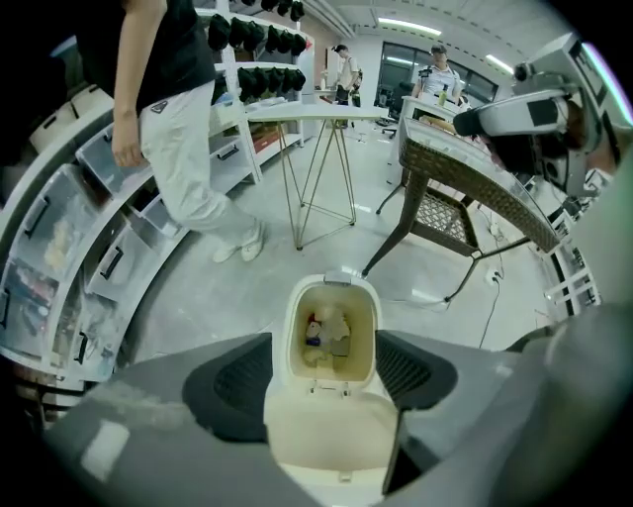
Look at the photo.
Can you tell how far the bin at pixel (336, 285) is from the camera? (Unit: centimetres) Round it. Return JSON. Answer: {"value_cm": 36}
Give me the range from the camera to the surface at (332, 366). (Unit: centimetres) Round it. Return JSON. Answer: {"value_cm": 51}
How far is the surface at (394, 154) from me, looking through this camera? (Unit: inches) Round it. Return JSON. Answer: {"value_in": 56}
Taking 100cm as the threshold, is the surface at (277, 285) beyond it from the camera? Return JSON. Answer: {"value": false}
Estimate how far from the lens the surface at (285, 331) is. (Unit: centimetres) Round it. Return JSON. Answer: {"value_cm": 30}
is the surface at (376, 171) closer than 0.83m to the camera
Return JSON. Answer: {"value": false}
